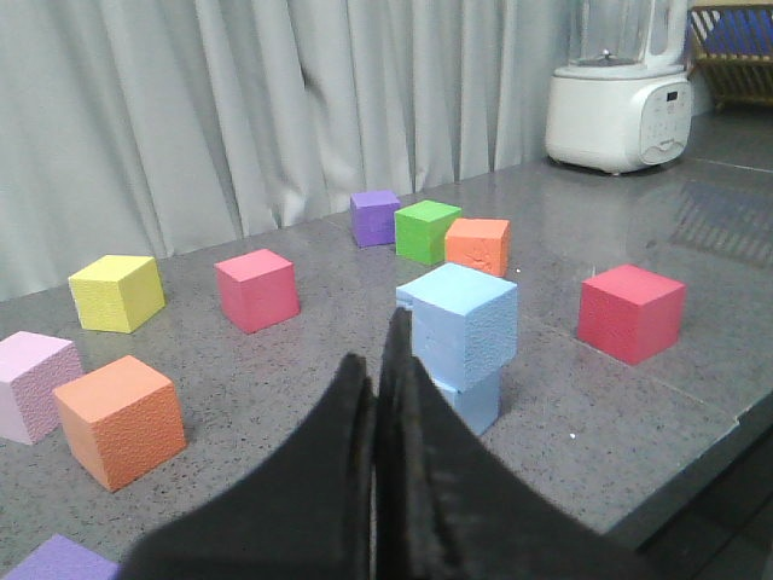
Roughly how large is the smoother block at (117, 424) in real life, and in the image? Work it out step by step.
Physical span: about 8.1 cm
Edge pixels: (70, 446), (177, 397)
Span in pixels = sqrt((177 - 70)^2 + (446 - 397)^2) = 118 px
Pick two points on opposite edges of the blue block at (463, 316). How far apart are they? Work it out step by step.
Physical span: about 8.3 cm
Edge pixels: (439, 267), (491, 372)
Span in pixels = sqrt((491 - 439)^2 + (372 - 267)^2) = 117 px
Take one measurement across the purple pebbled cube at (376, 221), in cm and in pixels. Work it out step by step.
Physical span: about 7.7 cm
Edge pixels: (374, 191), (378, 245)
Span in pixels = sqrt((378 - 374)^2 + (245 - 191)^2) = 54 px
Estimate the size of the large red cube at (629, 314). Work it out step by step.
Physical span: about 8.8 cm
Edge pixels: (621, 360), (638, 267)
Span in pixels = sqrt((638 - 621)^2 + (360 - 267)^2) = 95 px
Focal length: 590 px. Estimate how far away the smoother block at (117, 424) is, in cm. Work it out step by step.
Depth = focal length * physical span / span in pixels = 590 * 8.1 / 118 = 40.5 cm
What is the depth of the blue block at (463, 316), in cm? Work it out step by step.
Depth = focal length * physical span / span in pixels = 590 * 8.3 / 117 = 41.9 cm
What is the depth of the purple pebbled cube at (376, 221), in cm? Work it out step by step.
Depth = focal length * physical span / span in pixels = 590 * 7.7 / 54 = 84.1 cm
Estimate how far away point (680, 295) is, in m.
0.517
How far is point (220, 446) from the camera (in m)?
0.447
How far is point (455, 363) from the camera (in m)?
0.391
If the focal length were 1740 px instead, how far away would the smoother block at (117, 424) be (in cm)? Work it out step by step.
Depth = focal length * physical span / span in pixels = 1740 * 8.1 / 118 = 119.4 cm
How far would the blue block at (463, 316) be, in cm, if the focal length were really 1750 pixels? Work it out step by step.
Depth = focal length * physical span / span in pixels = 1750 * 8.3 / 117 = 124.1 cm
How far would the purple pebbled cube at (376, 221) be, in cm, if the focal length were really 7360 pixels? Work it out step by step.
Depth = focal length * physical span / span in pixels = 7360 * 7.7 / 54 = 1049.5 cm
